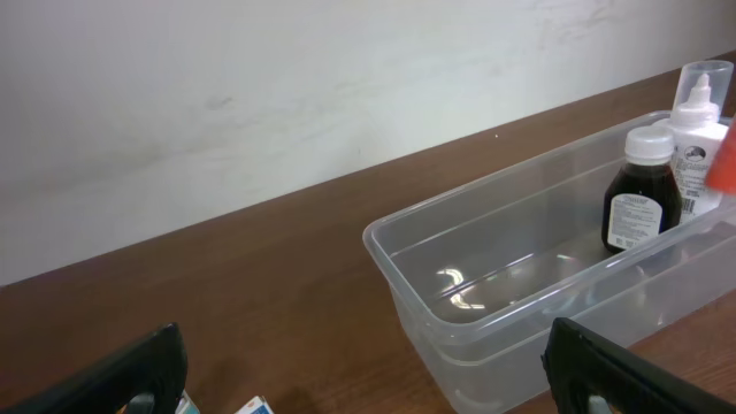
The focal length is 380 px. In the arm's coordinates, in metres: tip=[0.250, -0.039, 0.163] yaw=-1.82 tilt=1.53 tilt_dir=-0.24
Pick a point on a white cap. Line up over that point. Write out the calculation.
White cap: at (650, 142)
Where the gripper would land: below the image
Gap right in the image ≈ 0.204 m
Gap up in the image ≈ 0.200 m
Image right, in the arm's axes = (cos(yaw), sin(yaw)) = (cos(-1.82), sin(-1.82)) = (-0.247, -0.969)
Image up, in the arm's axes = (-sin(yaw), cos(yaw)) = (0.969, -0.247)
Move = gap right · image right + gap up · image up = 0.204 · (-0.247, -0.969) + 0.200 · (0.969, -0.247) = (0.143, -0.247) m
Goal = tip + move = (0.250, -0.039) + (0.143, -0.247) = (0.393, -0.286) m
Length of the move = √(0.143² + (-0.247)²) = 0.285 m
Lined up before the move (within 0.02 m)? 0.285 ≥ 0.02, so no
